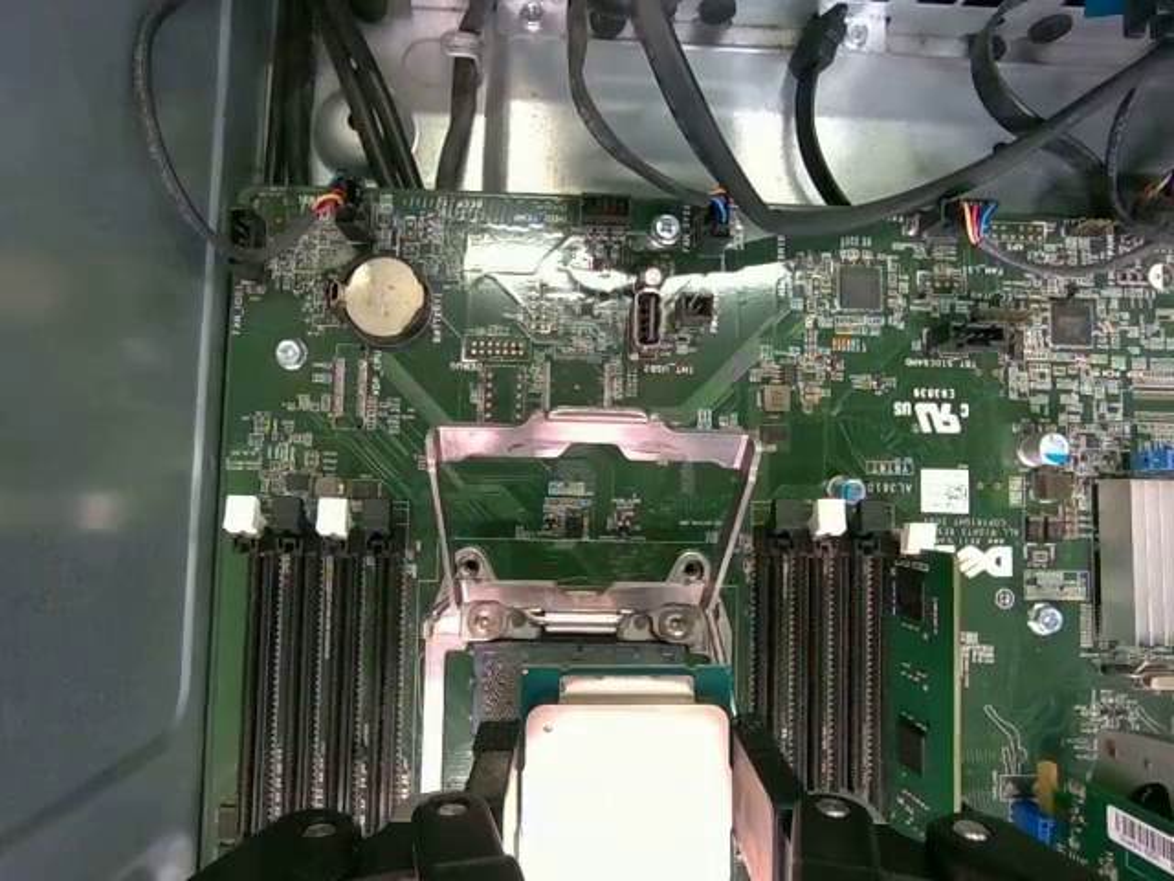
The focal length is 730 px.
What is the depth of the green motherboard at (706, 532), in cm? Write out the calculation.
Real size ≈ 20.7 cm
Opposite edges: (267, 525), (1094, 540)
Size in the image = sqrt((1094 - 267)^2 + (540 - 525)^2) = 827 px
Depth = focal length * real size / size in the image = 730 * 20.7 / 827 = 18.3 cm
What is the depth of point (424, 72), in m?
0.207
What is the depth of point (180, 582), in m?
0.167
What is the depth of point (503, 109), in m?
0.205
